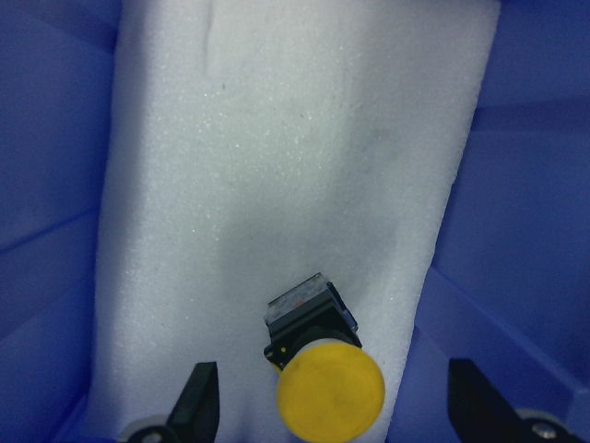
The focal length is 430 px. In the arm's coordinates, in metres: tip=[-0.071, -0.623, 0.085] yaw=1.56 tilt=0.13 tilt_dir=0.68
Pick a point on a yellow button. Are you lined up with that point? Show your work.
Yellow button: pixel (330, 392)
Going straight down, the gripper lands at: (330, 376)
Offset right in the image ~ -0.002 m
Offset up in the image ~ 0.001 m
Image right, in the arm's axes = (cos(yaw), sin(yaw)) = (cos(1.56), sin(1.56)) = (0.011, 1.000)
Image up, in the arm's axes = (-sin(yaw), cos(yaw)) = (-1.000, 0.011)
Move = offset right * image right + offset up * image up = -0.002 * (0.011, 1.000) + 0.001 * (-1.000, 0.011) = (-0.001, -0.002) m
Goal = tip + move = (-0.071, -0.623) + (-0.001, -0.002) = (-0.072, -0.625) m
Distance to move = sqrt((-0.001)**2 + (-0.002)**2) = 0.002 m
Lined up (within 0.02 m)? 0.002 < 0.02, so yes
